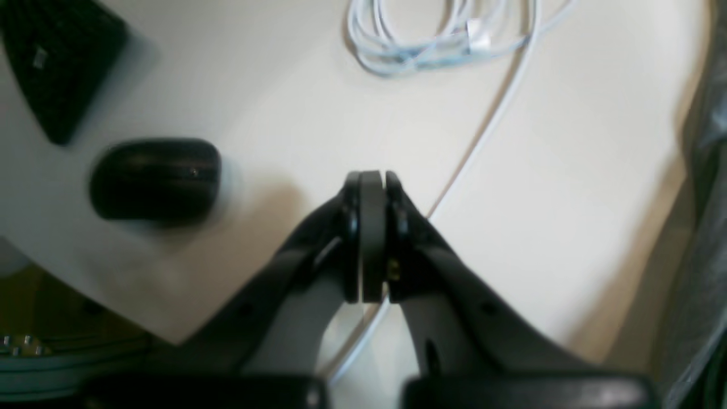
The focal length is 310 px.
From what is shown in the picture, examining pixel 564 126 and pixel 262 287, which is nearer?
pixel 262 287

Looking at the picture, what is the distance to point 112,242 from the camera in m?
0.252

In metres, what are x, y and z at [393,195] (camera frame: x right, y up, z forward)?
(0.008, 0.004, 0.104)

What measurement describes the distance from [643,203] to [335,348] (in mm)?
184

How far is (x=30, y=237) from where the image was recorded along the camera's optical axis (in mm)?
282

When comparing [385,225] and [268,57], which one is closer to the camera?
[385,225]

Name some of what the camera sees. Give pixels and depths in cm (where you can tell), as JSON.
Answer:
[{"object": "black mouse", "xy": [154, 179], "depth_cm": 21.8}, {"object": "white cable", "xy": [431, 40]}]

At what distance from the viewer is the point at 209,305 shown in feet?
0.707

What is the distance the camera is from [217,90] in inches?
9.87

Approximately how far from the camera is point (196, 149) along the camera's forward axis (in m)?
0.222

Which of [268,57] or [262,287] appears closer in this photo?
[262,287]

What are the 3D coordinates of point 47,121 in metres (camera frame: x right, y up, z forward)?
(-0.302, 0.081, 0.283)

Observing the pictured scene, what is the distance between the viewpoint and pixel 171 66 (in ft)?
0.885

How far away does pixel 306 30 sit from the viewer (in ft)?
0.777

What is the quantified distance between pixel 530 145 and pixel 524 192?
0.028 m

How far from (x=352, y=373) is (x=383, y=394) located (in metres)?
0.021

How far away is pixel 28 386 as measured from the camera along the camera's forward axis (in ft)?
1.167

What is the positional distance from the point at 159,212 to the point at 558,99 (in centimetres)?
26.9
